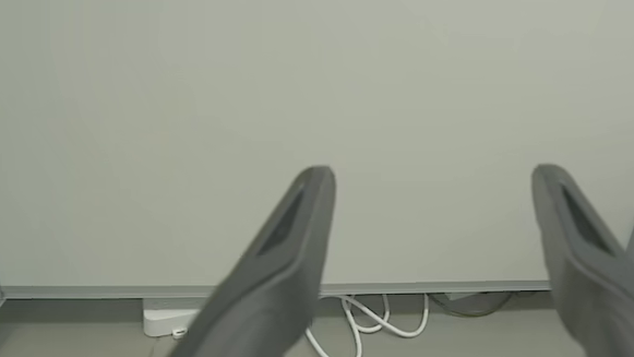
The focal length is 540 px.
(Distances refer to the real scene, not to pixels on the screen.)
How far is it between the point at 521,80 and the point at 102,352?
2.235ft

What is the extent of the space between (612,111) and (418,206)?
1.022ft

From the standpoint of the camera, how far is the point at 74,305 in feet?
2.994

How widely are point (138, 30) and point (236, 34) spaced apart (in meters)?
0.106

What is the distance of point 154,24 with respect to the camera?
0.652 m

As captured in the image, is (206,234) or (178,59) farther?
(206,234)

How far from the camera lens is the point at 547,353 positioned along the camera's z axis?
79.9cm

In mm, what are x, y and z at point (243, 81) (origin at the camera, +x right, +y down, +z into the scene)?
(-84, -118, 680)

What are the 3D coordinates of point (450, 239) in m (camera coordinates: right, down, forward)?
(0.199, 0.093, 0.790)

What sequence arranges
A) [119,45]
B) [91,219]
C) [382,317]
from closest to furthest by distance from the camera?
[119,45], [91,219], [382,317]

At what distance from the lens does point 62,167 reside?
73.9 cm

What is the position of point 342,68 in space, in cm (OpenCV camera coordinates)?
(3.2, -13.7, 66.9)

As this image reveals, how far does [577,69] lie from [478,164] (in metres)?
0.190

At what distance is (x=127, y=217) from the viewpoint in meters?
0.773

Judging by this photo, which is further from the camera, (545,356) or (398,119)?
(545,356)

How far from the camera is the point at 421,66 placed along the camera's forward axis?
664 millimetres

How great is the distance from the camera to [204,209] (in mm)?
766

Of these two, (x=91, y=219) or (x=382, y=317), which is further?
(x=382, y=317)

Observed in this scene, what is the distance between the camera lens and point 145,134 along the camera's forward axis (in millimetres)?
717

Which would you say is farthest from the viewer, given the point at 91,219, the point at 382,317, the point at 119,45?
the point at 382,317

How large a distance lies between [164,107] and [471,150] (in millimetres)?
394

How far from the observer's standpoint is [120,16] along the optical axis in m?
0.649

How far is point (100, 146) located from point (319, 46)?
29.3cm
